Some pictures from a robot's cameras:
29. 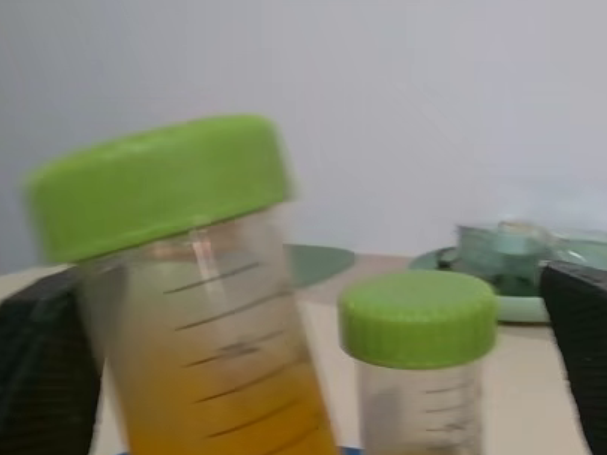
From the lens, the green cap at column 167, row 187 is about 0.075 m away.
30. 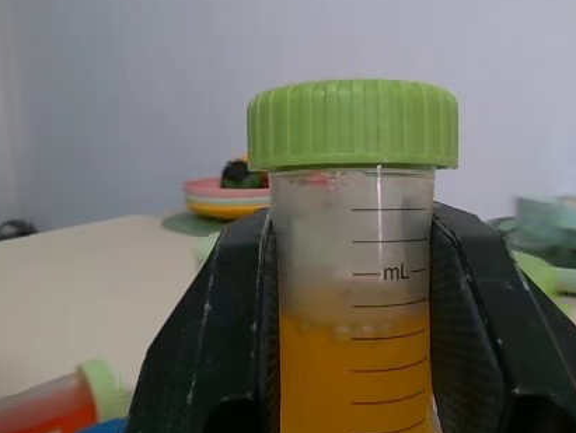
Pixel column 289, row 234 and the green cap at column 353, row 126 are 0.020 m apart.
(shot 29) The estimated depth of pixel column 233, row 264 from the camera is 0.079 m.
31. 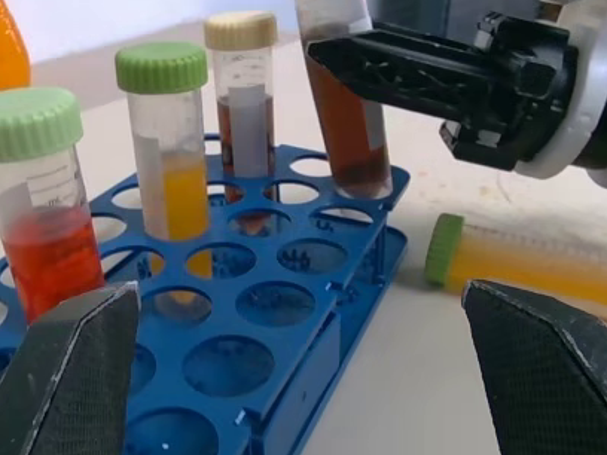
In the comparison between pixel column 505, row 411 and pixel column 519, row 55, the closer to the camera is pixel column 505, row 411.
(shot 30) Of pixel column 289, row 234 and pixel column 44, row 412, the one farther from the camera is pixel column 44, row 412.
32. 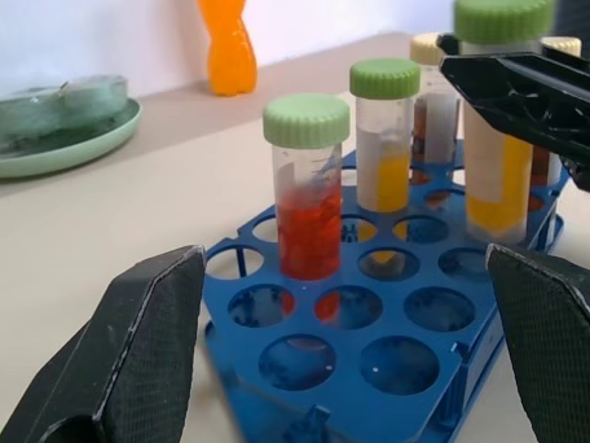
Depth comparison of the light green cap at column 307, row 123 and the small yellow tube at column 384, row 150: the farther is the small yellow tube.
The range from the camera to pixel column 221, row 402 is 0.223 m.
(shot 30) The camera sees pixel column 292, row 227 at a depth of 0.088 m.
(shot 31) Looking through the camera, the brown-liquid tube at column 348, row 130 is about 0.259 m away.
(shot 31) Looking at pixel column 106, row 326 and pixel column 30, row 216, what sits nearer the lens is pixel column 106, row 326.
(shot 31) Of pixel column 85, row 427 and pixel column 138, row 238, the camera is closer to pixel column 85, row 427.
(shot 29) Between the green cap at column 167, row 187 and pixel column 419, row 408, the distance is 0.078 m.
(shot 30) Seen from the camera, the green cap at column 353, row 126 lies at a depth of 0.079 m.
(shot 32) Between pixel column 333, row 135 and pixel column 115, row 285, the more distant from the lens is pixel column 333, row 135.
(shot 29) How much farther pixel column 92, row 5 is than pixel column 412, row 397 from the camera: 0.734 m.
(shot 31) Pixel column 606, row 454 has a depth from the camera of 0.066 m.
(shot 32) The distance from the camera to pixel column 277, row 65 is 0.752 m.
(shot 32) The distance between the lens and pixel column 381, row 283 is 0.212 m.
